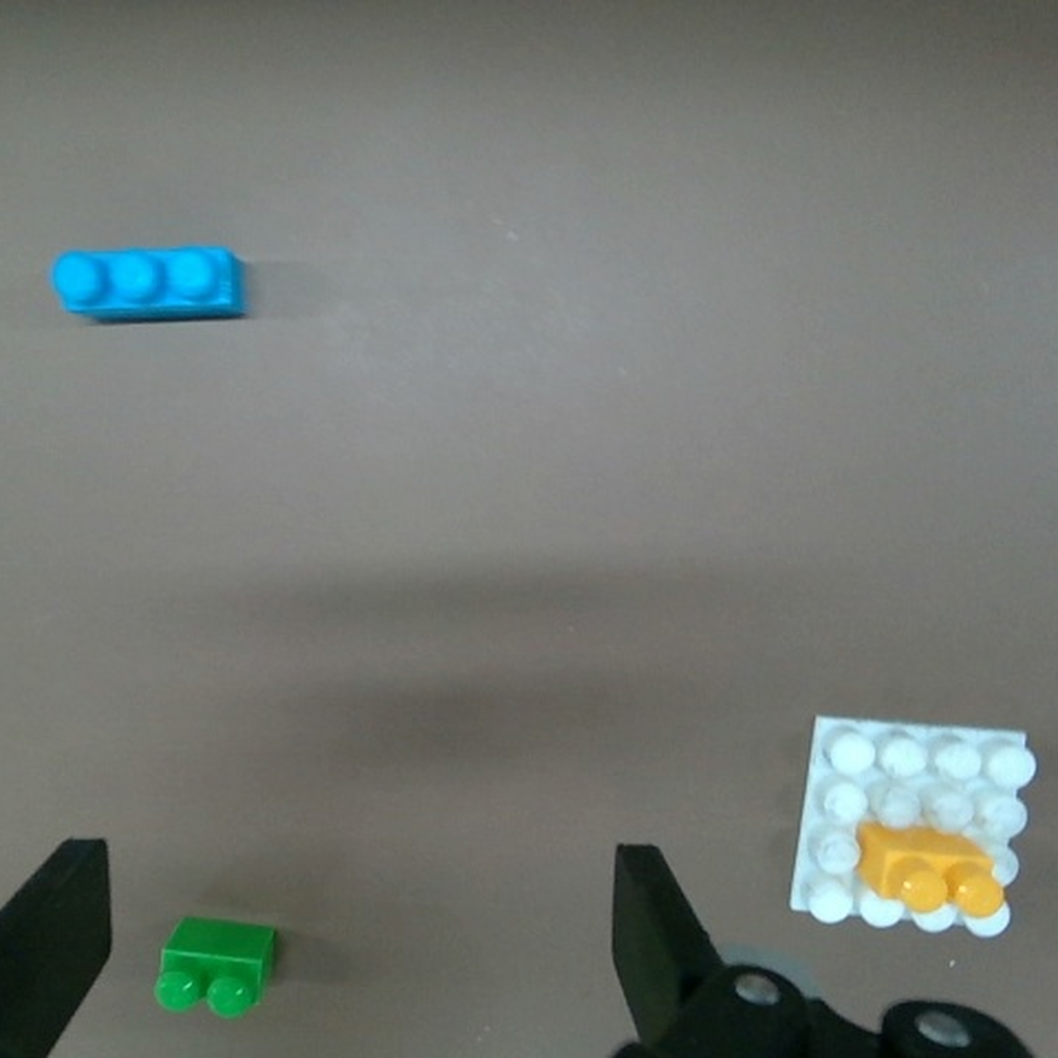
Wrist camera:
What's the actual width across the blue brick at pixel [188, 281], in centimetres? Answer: 3.9 cm
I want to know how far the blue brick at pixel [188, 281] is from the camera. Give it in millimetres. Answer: 461 mm
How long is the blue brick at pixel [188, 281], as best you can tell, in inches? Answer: 3.9 in
